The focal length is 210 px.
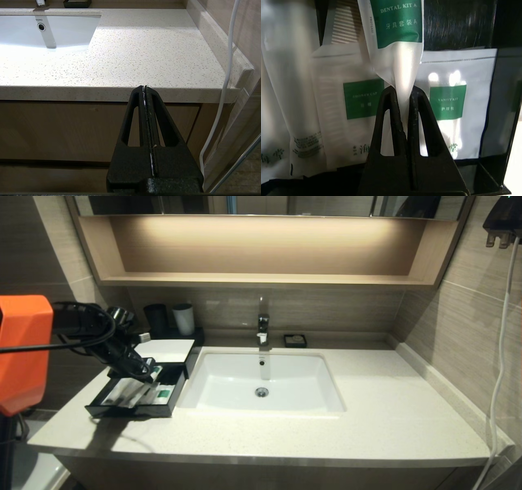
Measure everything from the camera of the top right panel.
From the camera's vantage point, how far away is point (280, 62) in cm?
12.9

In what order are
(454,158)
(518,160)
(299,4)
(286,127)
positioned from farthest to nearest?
(518,160) > (454,158) > (286,127) > (299,4)

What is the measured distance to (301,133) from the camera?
0.471ft

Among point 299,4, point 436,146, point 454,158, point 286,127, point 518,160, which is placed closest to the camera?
point 436,146

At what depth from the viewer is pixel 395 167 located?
80 mm

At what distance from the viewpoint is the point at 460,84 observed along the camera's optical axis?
0.15 m

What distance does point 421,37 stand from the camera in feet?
0.36

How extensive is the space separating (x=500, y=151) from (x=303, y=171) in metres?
0.15

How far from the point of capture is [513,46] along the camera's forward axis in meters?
0.14

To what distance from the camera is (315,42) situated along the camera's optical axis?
13.2 centimetres

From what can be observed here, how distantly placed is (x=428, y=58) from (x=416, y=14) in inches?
1.88

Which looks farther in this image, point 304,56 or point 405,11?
point 304,56

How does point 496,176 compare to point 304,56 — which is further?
point 496,176

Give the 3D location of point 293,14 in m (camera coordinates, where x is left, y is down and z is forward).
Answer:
(0.060, -0.051, 0.124)

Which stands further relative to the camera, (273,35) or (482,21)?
(482,21)

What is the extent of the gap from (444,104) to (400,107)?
0.177 ft

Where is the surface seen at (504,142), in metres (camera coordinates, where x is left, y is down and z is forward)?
(-0.085, 0.033, 0.156)

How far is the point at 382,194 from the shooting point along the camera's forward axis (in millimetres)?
69

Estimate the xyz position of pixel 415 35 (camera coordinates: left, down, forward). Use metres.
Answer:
(-0.012, -0.032, 0.106)

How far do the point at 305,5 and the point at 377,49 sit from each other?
0.06 metres

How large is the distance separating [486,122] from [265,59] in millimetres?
168

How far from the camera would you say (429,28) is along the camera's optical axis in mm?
145

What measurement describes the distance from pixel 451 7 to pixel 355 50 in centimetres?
7.1
